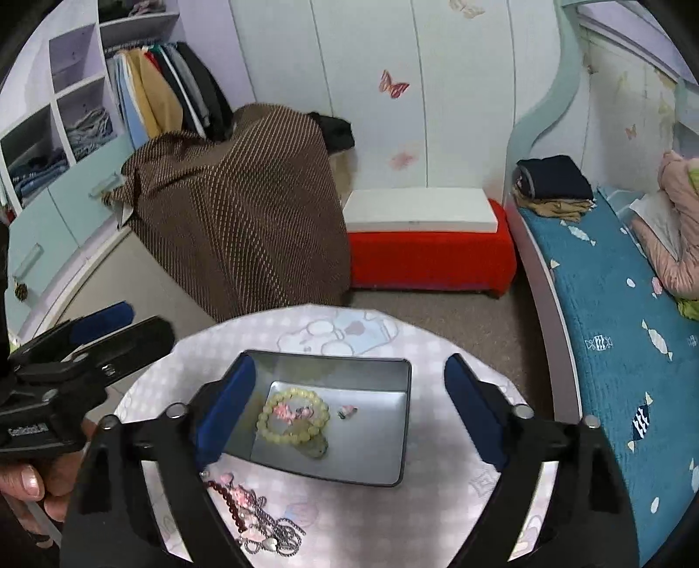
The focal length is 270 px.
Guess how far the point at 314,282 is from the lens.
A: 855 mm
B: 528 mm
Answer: A
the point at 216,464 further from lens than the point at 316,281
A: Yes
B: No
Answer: B
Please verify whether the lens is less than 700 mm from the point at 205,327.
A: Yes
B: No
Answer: B
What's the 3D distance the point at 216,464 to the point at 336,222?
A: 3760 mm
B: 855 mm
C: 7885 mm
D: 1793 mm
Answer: B
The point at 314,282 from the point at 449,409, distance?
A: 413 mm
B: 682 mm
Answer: B
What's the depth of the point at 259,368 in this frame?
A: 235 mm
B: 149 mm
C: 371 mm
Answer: A
